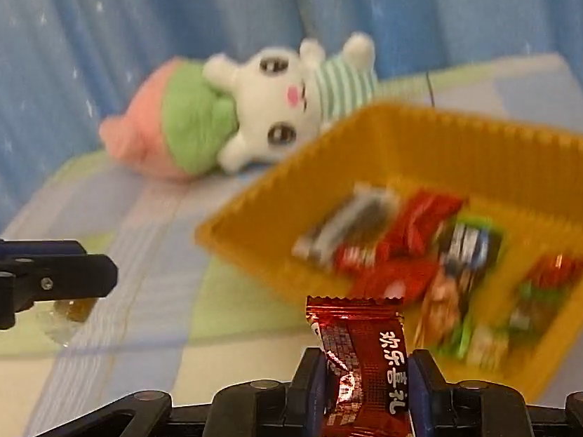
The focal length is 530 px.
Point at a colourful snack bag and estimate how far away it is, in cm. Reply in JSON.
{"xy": [365, 214], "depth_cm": 41.5}
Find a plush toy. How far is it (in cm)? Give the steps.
Position in the image: (193, 116)
Opposite edges: (232, 60), (247, 164)
Span in the image = √((247 - 232)² + (164 - 60)²) = 105 px
Actual span ≈ 11.5 cm
Depth = focal length × actual span / span in the image = 530 × 11.5 / 105 = 58.0 cm
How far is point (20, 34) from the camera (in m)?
0.707
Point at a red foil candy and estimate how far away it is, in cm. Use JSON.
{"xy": [361, 332], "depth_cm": 14.8}
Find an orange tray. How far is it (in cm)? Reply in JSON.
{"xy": [556, 189], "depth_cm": 36.6}
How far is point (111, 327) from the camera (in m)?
0.427
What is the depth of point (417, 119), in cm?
43.5
